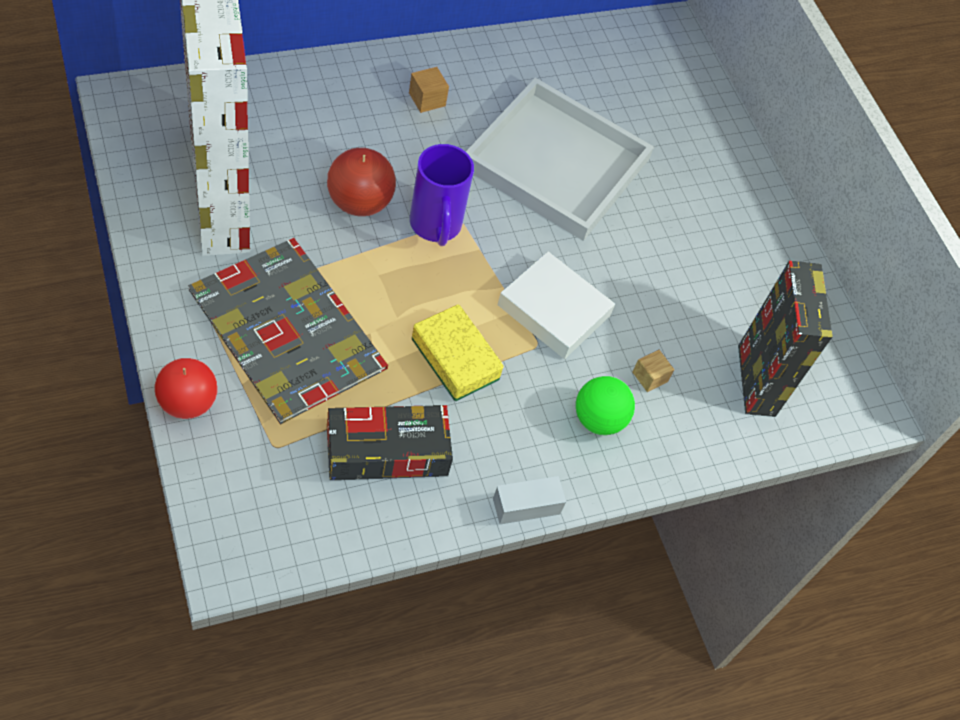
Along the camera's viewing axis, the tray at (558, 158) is 5.3 ft out.
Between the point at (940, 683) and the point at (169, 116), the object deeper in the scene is the point at (940, 683).
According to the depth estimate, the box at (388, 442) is 4.4 ft from the camera.
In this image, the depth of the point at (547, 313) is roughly 4.8 ft.
